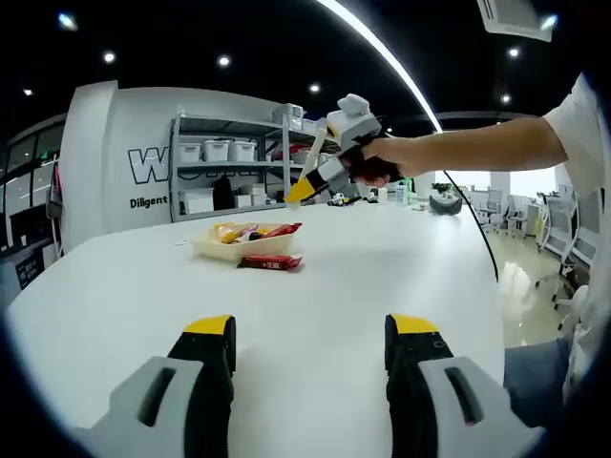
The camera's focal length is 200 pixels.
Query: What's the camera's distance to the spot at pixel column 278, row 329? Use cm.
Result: 14.9 cm, roughly.
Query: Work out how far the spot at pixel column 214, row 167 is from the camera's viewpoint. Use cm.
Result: About 210.2 cm from the camera.
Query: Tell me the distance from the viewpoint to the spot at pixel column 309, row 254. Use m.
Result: About 0.351 m from the camera.
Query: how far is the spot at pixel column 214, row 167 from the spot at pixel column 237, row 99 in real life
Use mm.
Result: 1460 mm
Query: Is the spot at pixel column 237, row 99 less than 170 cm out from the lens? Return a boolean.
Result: false
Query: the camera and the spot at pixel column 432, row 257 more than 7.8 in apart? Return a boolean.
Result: true
